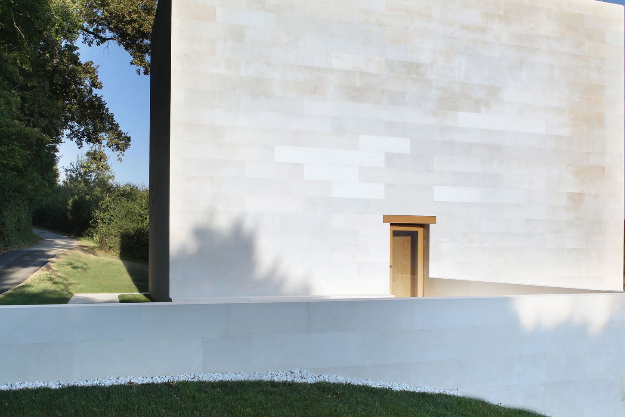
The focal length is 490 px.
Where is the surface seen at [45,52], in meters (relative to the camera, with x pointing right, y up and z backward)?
(-10.12, 5.90, -17.97)

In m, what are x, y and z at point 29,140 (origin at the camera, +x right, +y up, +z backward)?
(-9.60, 2.31, -16.19)

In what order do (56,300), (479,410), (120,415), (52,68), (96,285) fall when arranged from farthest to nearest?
(52,68) → (96,285) → (56,300) → (479,410) → (120,415)

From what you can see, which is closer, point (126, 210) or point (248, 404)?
point (248, 404)

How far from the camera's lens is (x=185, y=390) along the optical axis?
15.7 feet

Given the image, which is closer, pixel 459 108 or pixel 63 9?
pixel 459 108

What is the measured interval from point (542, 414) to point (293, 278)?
4294mm

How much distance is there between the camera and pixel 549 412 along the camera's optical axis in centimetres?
675

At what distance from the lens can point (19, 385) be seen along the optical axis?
16.2 feet

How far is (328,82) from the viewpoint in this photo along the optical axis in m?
9.09

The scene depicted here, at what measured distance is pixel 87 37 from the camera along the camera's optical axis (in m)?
19.6

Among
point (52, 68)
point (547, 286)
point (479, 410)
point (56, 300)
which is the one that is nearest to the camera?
point (479, 410)

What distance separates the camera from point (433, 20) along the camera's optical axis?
387 inches

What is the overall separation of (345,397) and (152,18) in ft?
58.4

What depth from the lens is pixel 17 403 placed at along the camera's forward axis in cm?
436

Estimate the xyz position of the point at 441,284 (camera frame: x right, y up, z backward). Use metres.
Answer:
(2.50, -1.46, -9.67)

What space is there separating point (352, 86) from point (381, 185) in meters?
1.96

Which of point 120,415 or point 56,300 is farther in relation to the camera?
point 56,300

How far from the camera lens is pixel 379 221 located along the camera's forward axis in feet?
30.7

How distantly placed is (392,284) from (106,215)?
18.1 meters

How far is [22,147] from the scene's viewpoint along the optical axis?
17383 mm

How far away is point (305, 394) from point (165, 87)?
668 cm

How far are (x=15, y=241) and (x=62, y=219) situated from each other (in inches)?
735
